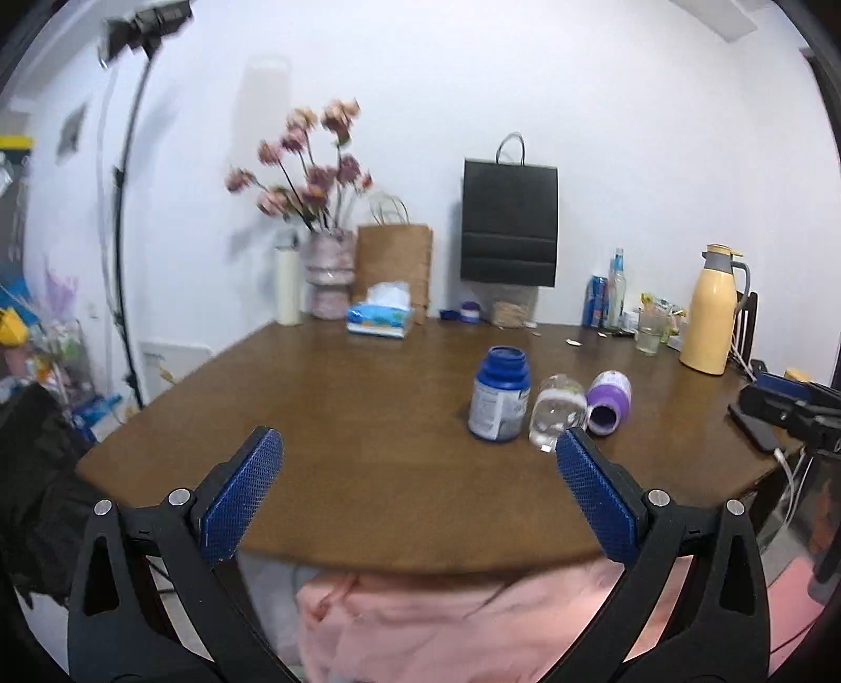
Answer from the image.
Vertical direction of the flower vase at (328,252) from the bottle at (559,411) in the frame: up
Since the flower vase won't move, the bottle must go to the left in the image to meet it.
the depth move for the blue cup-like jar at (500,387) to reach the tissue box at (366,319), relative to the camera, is farther
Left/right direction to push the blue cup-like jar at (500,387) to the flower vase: left.
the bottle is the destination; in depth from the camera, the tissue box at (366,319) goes closer
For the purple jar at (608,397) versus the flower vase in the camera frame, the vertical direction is down.
